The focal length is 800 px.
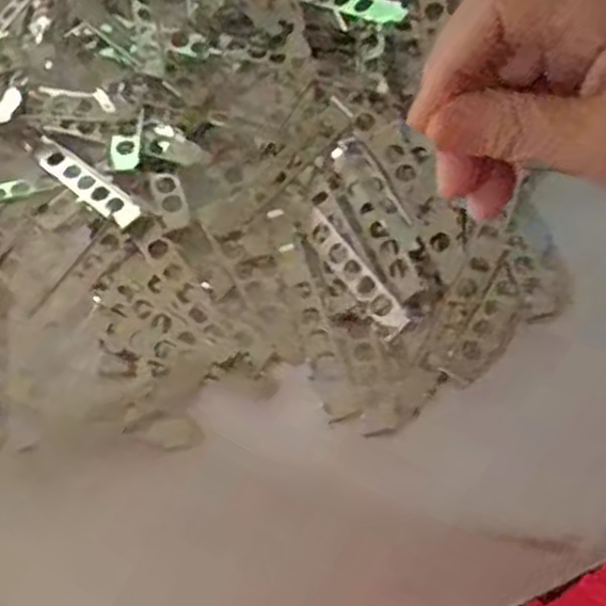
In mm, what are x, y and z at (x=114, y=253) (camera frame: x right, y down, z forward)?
(-119, -31, 503)

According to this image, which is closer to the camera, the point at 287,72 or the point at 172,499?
the point at 172,499

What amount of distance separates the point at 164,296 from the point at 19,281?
3.89 inches

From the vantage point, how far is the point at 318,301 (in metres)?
0.50

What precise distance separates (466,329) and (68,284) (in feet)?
0.82

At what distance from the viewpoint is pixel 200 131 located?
54.9 cm

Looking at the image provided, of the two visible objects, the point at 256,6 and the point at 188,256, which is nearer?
the point at 188,256

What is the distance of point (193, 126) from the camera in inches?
21.62

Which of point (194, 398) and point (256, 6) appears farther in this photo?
point (256, 6)

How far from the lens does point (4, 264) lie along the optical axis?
1.685 ft

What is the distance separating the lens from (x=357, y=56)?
56.7cm

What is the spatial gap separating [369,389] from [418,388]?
0.03 metres

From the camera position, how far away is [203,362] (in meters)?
0.48

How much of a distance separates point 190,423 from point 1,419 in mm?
111

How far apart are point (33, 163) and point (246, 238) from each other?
6.04 inches

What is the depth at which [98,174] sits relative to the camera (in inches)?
20.18

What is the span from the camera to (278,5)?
0.58 meters

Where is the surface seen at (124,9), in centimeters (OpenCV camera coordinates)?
(-12.7, -20.8, 57.1)

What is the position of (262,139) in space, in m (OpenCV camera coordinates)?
(-0.027, -0.111, 0.546)

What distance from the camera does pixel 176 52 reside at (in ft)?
1.85

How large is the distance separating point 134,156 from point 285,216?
0.10 metres
